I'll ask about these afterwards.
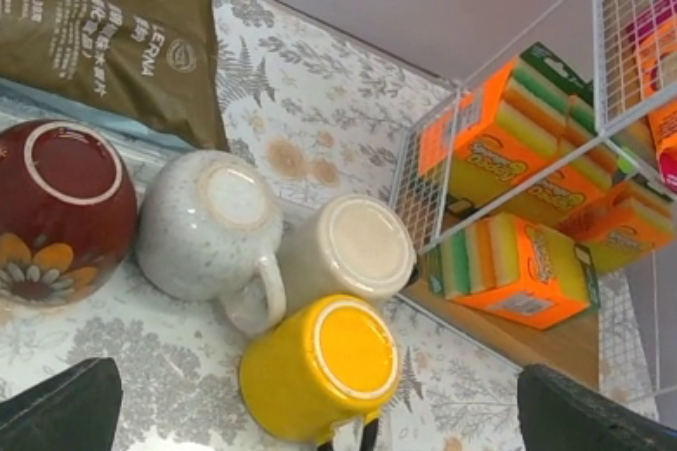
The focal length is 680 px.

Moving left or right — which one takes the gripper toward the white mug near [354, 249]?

right

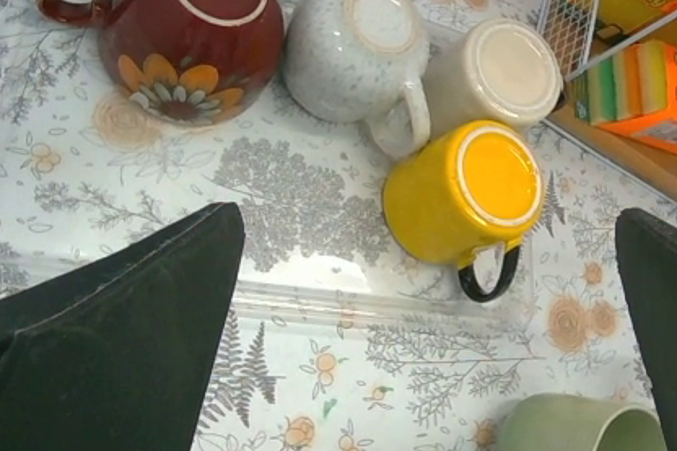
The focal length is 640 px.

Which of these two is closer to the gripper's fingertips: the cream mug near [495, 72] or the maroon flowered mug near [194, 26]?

the maroon flowered mug

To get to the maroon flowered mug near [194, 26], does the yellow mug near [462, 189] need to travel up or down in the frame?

up

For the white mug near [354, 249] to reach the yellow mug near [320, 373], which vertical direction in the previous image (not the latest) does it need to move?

down

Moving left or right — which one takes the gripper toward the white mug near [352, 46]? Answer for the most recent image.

left

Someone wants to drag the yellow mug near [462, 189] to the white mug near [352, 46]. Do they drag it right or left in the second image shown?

left

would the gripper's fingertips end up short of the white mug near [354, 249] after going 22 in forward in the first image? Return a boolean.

false

